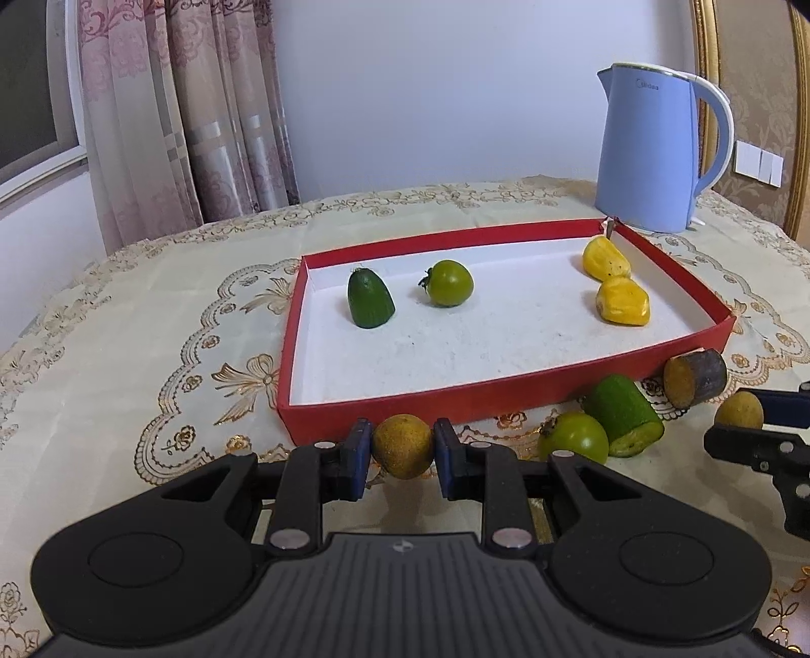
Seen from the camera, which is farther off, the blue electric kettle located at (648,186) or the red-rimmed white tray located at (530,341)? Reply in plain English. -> In this photo, of the blue electric kettle located at (648,186) and the red-rimmed white tray located at (530,341), the more distant one is the blue electric kettle.
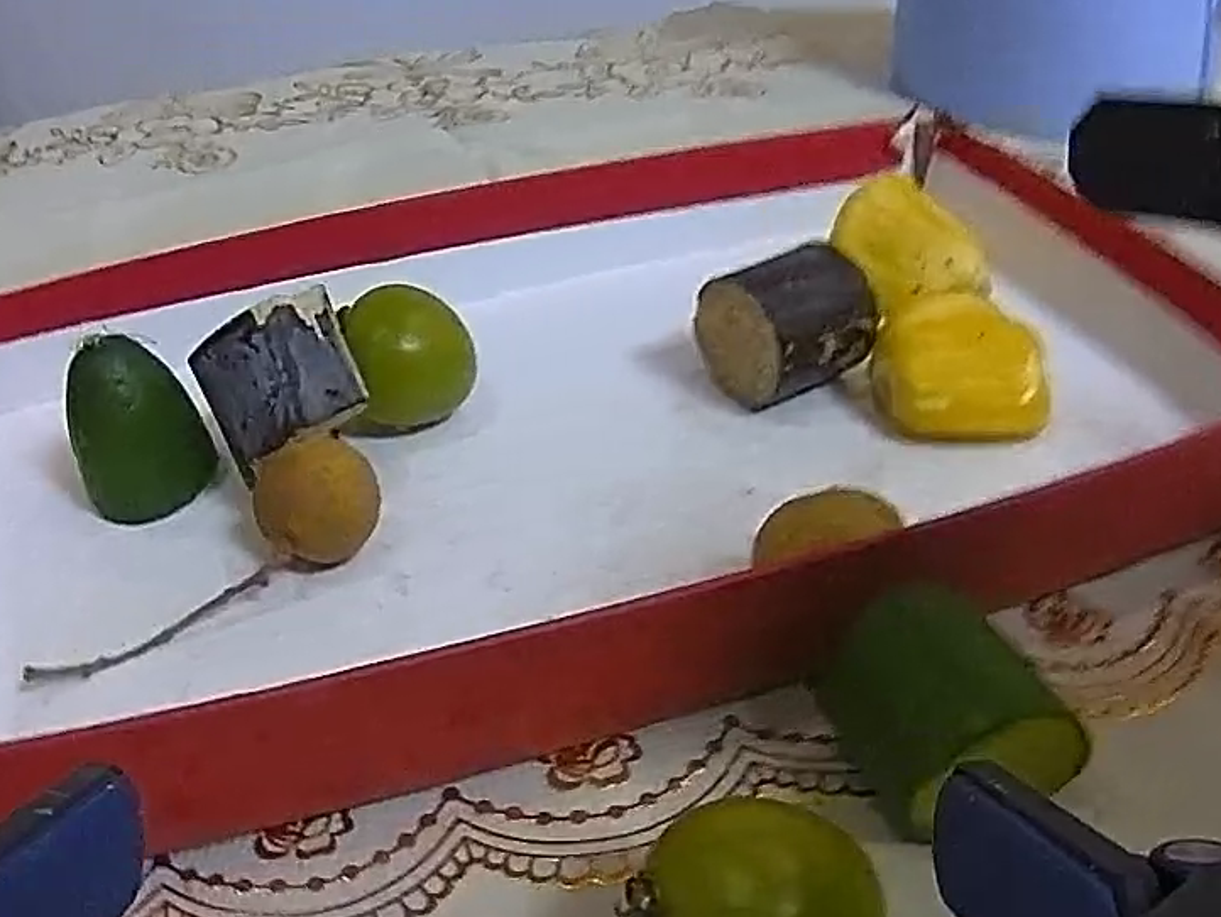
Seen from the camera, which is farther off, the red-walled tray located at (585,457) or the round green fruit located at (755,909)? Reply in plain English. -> In this photo, of the red-walled tray located at (585,457) and the round green fruit located at (755,909), the more distant one is the red-walled tray.
